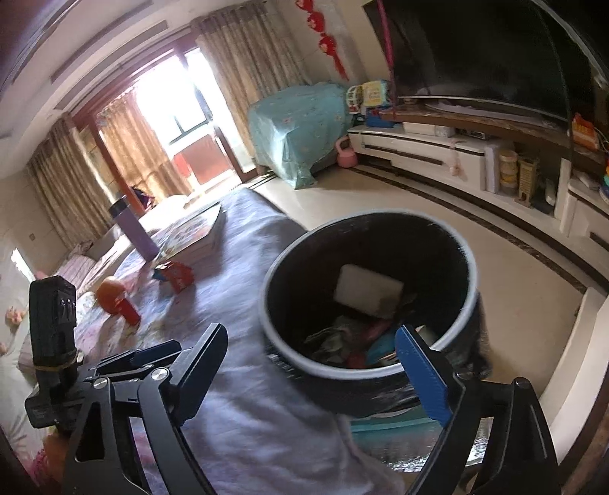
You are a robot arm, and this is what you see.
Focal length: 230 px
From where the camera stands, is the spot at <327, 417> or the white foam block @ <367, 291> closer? spot at <327, 417>
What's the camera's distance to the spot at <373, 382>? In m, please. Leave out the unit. 0.129
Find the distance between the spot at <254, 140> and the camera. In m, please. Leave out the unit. 2.125
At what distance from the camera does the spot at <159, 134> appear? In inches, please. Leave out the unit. 105.4
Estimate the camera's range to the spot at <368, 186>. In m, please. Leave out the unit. 1.420
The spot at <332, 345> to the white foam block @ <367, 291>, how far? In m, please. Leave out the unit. 0.076
